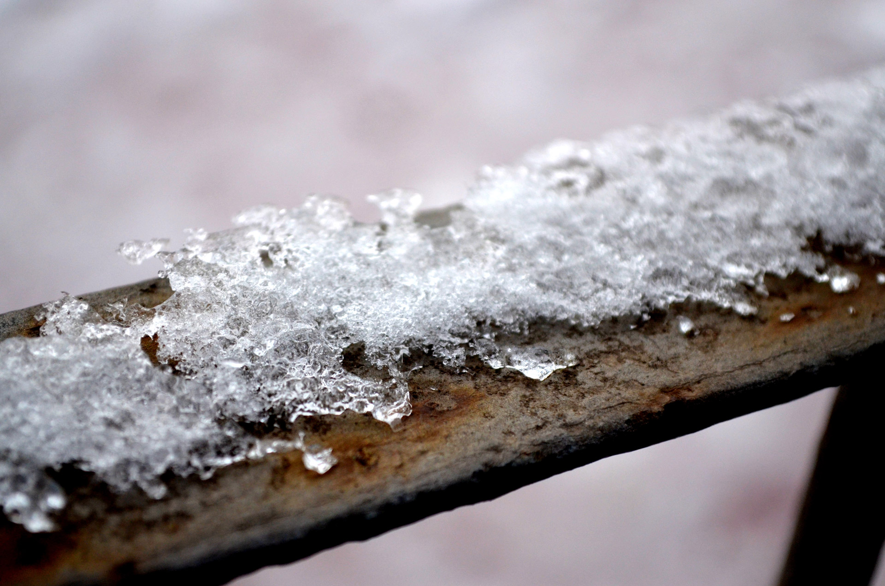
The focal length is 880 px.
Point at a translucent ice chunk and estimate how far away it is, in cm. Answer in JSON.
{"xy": [530, 361], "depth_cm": 13.3}
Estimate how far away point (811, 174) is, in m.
0.172
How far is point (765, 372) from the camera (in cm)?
13.3
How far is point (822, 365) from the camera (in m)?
0.135
